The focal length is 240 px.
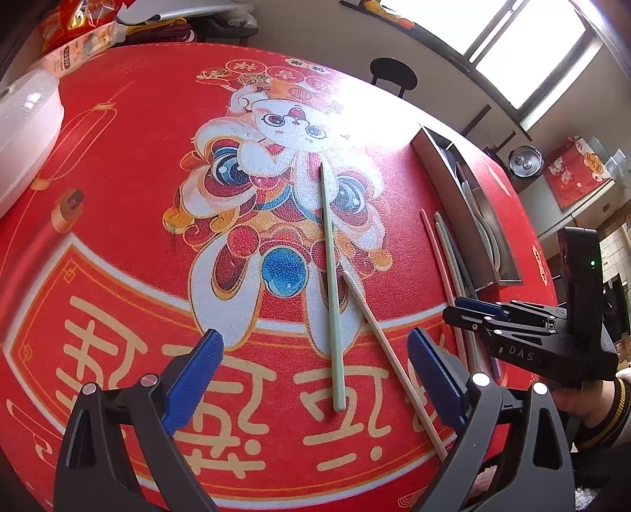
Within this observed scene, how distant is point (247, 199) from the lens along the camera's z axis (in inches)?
7.57

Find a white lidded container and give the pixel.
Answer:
[23,130]

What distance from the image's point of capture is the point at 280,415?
0.131 metres

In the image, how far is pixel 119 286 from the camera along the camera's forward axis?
0.126 meters

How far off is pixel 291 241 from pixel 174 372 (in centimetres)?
13.4

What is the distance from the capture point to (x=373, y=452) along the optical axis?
135mm

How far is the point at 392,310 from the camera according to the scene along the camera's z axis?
195 millimetres

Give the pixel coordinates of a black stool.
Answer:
(392, 75)

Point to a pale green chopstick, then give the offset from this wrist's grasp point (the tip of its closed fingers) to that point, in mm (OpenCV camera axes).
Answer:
(331, 284), offset (14, -18, 51)

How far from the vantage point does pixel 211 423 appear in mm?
114

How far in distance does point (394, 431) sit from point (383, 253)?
0.515ft

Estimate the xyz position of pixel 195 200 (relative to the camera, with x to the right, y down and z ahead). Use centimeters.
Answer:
(-9.5, -4.9, 17.4)

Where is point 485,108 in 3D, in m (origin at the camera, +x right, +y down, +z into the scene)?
(1.066, -0.952, 0.988)

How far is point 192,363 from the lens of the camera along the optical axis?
84mm

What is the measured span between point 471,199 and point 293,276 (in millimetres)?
294

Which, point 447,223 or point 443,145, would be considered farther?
point 443,145

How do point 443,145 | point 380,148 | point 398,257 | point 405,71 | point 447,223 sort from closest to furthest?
point 398,257
point 447,223
point 380,148
point 443,145
point 405,71

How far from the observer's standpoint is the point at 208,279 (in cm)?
15.3

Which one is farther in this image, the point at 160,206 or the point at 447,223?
the point at 447,223

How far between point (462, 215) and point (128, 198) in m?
0.361
